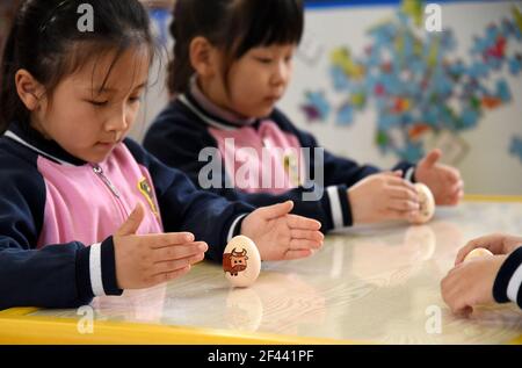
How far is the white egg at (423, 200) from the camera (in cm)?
126.4
